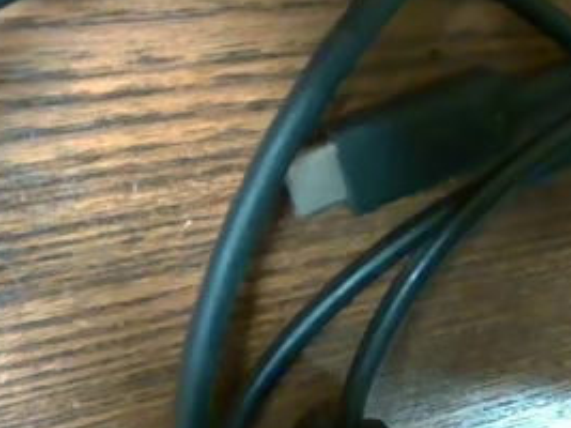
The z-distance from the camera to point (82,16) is 75 mm.
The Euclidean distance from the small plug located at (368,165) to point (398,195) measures 5 mm.
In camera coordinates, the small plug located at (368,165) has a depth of 80 mm.
